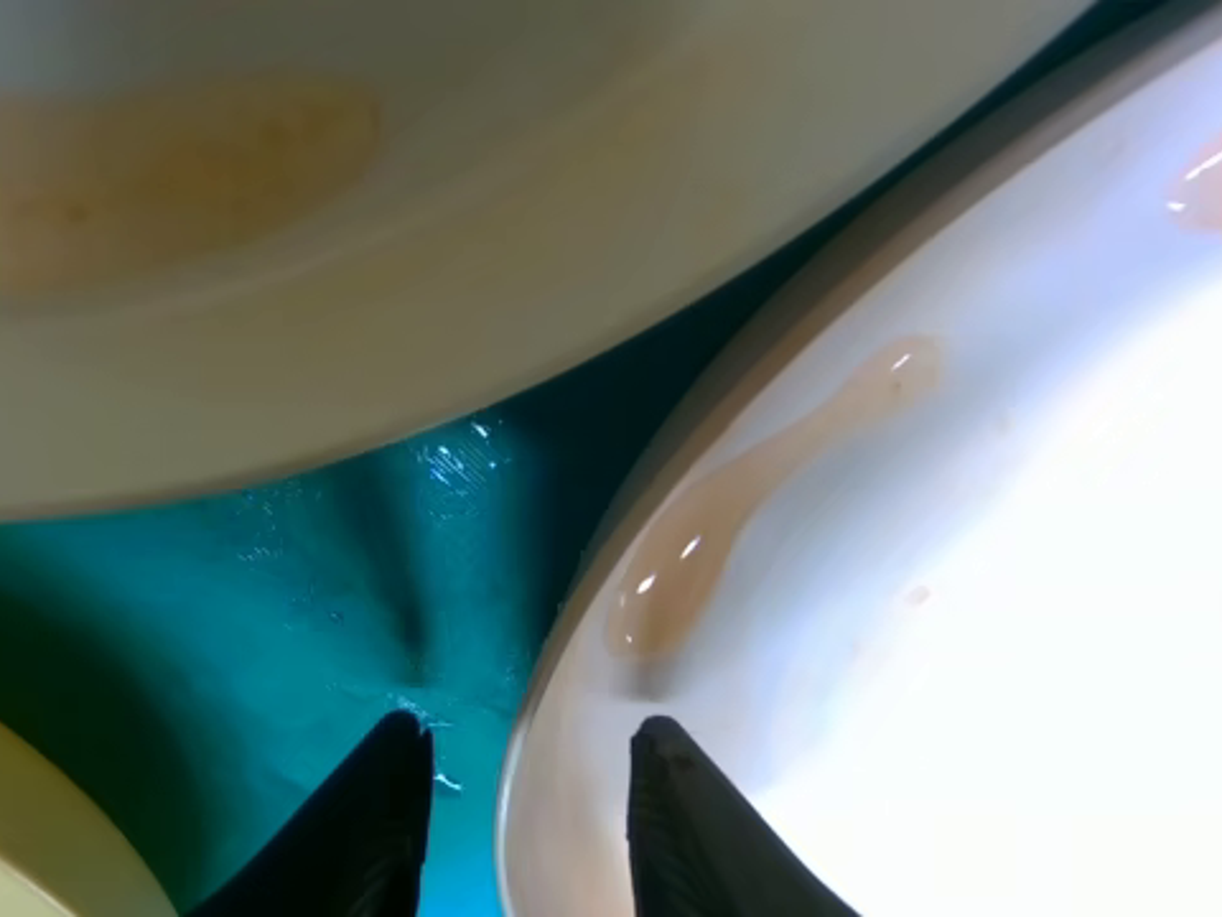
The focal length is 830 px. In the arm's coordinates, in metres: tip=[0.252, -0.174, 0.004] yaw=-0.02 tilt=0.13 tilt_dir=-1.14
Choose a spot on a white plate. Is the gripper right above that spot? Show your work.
White plate: at (1037, 510)
Where the gripper would land: (521, 723)
Gap right in the picture ≈ 0.059 m
Gap up in the picture ≈ 0.025 m
Picture right, in the arm's axes = (cos(yaw), sin(yaw)) = (cos(-0.02), sin(-0.02)) = (1.000, -0.020)
Picture up, in the arm's axes = (-sin(yaw), cos(yaw)) = (0.020, 1.000)
Move = gap right × picture right + gap up × picture up = 0.059 × (1.000, -0.020) + 0.025 × (0.020, 1.000) = (0.059, 0.024) m
New position = tip + move = (0.252, -0.174) + (0.059, 0.024) = (0.311, -0.150) m
Length of the move = √(0.059² + 0.024²) = 0.064 m
Lined up (within 0.02 m)? 0.064 ≥ 0.02, so no
